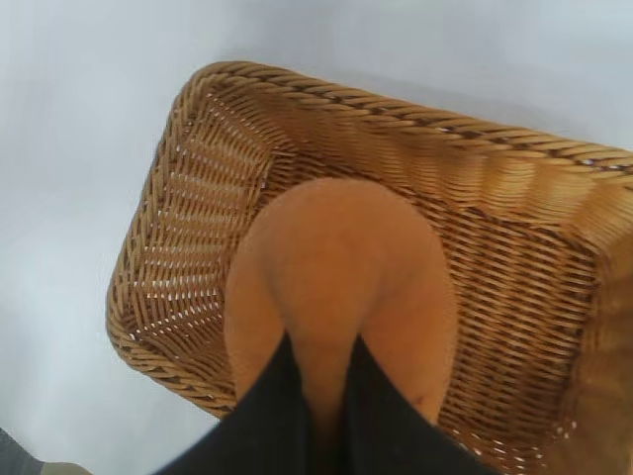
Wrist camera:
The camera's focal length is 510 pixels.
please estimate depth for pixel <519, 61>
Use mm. ~323 mm.
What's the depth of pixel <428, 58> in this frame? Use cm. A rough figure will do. ~34 cm.
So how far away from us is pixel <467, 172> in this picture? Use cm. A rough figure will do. ~27 cm.
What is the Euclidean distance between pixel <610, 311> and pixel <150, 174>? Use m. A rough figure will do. ~0.27 m.
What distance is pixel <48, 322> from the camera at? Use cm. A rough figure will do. ~44 cm.
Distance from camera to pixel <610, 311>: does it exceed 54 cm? No.
